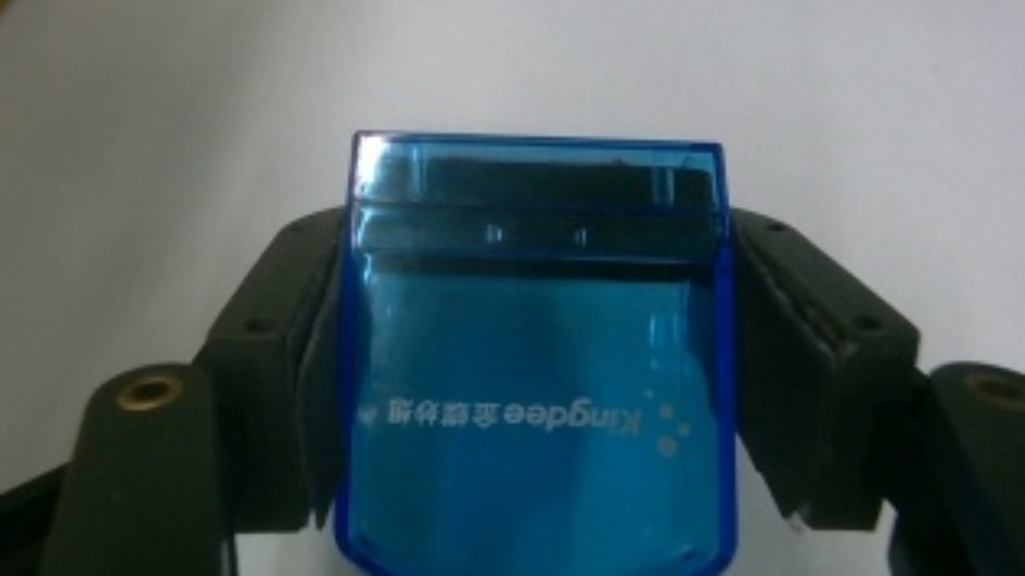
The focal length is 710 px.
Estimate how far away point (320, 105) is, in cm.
15.2
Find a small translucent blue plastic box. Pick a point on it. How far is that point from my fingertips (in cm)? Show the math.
Where the fingertips would meet: pixel (522, 265), depth: about 11.4 cm
Small translucent blue plastic box: pixel (541, 307), depth: about 8.0 cm
Ahead = object depth - fingertip depth = 8.0 - 11.4 = -3.4 cm
Right of the fingertips: about -0.1 cm
Down from the fingertips: about 0.3 cm
Distance = sqrt(ahead^2 + right^2 + down^2) = sqrt((-3.4)^2 + (-0.1)^2 + 0.3^2) = 3.4 cm
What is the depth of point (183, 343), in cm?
12.8
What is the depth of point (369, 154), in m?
0.09
